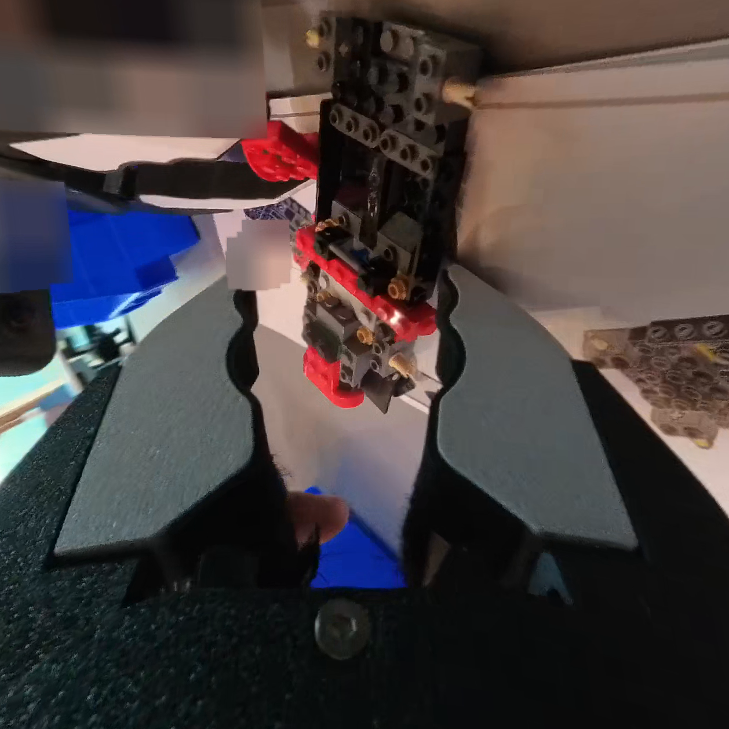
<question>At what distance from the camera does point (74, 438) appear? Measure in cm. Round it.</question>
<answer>That's 8 cm.</answer>
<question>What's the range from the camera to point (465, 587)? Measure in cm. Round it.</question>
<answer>Close to 6 cm.</answer>
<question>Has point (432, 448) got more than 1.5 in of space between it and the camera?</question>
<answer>Yes</answer>
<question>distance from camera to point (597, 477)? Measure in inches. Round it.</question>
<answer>The depth is 3 in.</answer>
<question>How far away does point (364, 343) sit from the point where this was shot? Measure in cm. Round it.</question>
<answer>It's roughly 16 cm from the lens.</answer>
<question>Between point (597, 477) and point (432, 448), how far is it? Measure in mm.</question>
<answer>Just about 24 mm.</answer>
